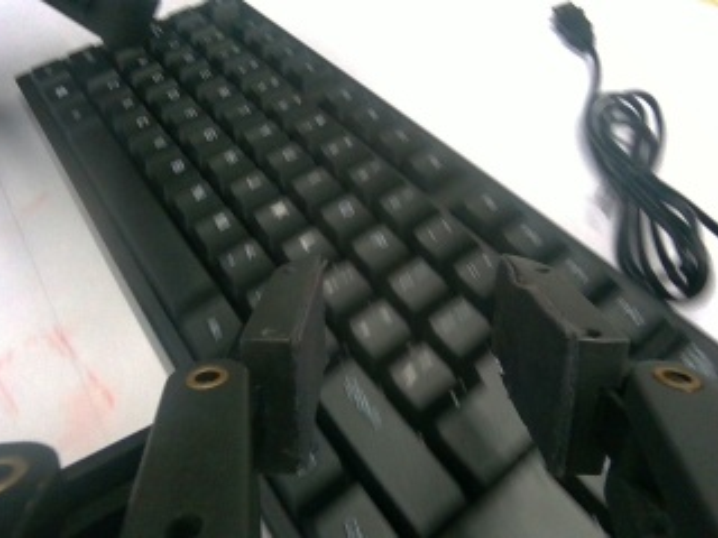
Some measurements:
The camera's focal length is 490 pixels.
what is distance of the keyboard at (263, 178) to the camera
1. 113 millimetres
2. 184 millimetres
2.
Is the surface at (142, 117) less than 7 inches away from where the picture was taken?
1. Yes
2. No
2.
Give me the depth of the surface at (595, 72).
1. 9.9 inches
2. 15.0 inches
1.
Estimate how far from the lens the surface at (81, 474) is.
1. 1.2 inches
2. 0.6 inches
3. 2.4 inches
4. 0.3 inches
3.
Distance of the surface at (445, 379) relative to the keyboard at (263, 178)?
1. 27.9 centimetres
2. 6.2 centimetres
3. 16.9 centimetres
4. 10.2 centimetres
4.
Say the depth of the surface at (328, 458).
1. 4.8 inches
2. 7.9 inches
1.
